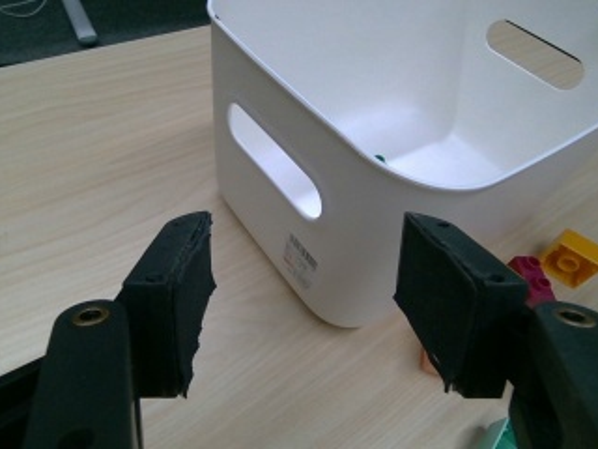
| depth at the point at (x=191, y=255) | 8.7 centimeters |
| camera-nearest of the point at (x=98, y=255) and the point at (x=170, y=116) | the point at (x=98, y=255) |
| spatial distance the point at (x=191, y=255) to the point at (x=98, y=255) | 21.8 centimeters |
| measured distance the point at (x=565, y=242) to the point at (x=197, y=356) | 27.1 centimeters |
| sensor-to-point at (x=98, y=315) distance | 7.1 centimeters |
| distance from camera to the point at (x=197, y=356) | 24.2 centimeters |
